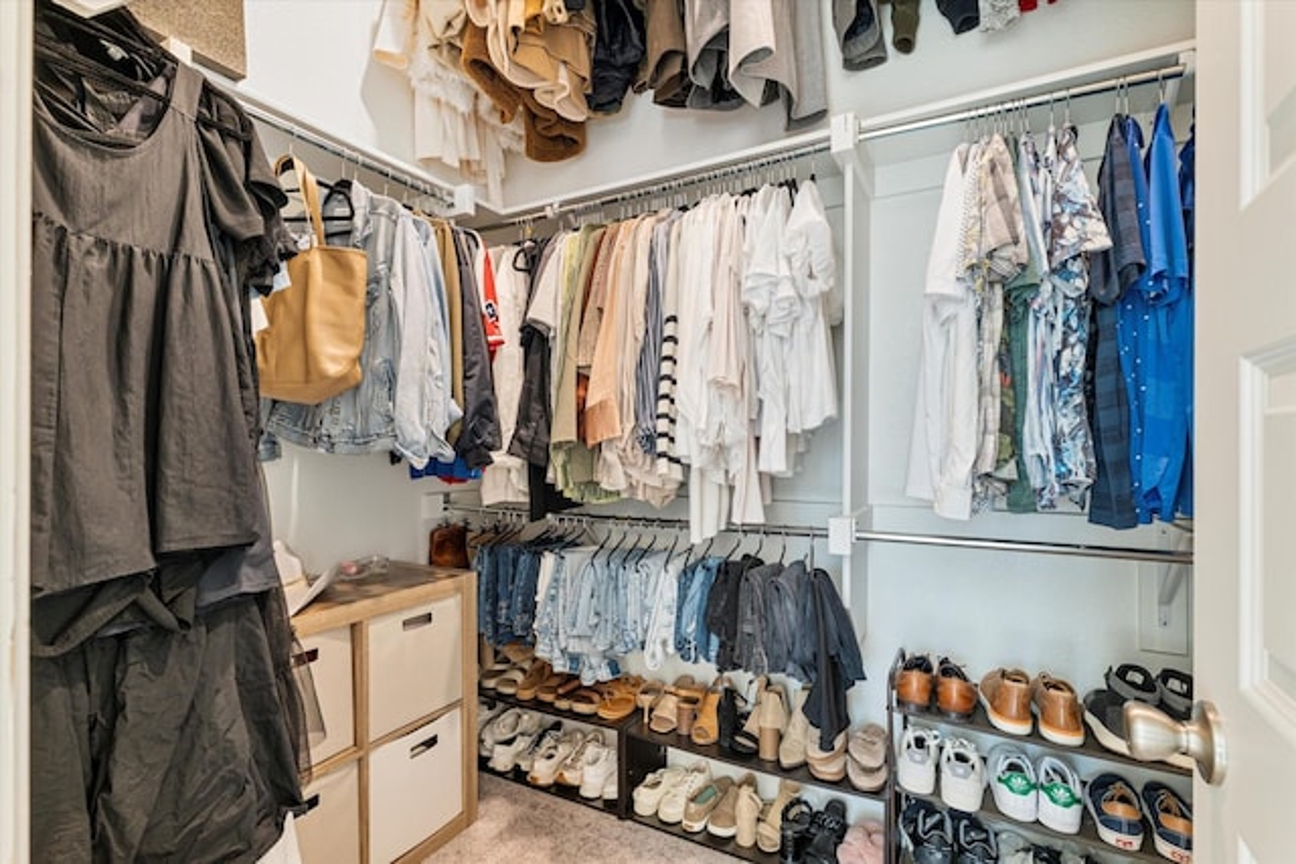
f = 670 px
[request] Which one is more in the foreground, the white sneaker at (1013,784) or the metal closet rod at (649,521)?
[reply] white sneaker
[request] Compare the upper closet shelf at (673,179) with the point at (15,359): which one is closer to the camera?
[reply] point at (15,359)
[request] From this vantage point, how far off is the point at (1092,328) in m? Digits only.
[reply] 1.77
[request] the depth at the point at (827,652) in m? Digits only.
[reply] 2.06
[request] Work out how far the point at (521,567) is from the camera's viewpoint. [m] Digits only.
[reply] 2.62
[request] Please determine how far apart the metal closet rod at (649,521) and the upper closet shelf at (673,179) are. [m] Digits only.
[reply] 1.25
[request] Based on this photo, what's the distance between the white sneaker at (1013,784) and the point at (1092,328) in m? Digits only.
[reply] 1.29
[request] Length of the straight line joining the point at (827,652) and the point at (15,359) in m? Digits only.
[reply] 1.97
